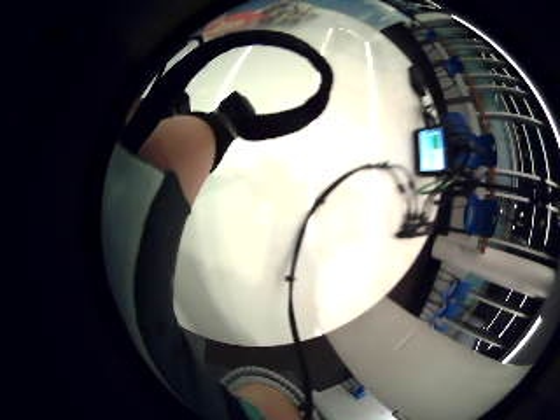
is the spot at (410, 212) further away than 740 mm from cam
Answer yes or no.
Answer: No.
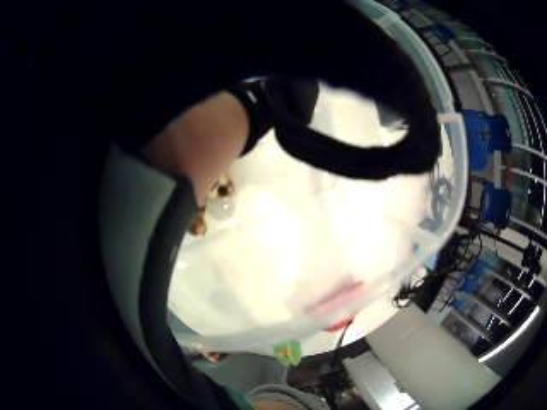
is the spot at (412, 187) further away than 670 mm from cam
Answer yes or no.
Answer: No.
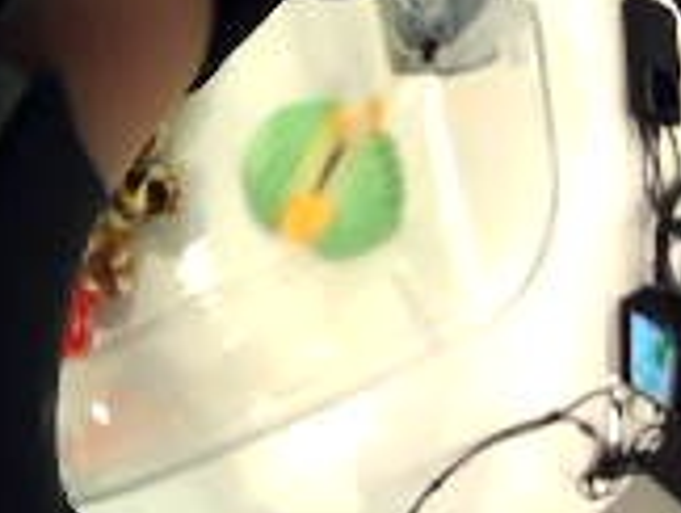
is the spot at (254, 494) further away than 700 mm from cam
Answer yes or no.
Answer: No.
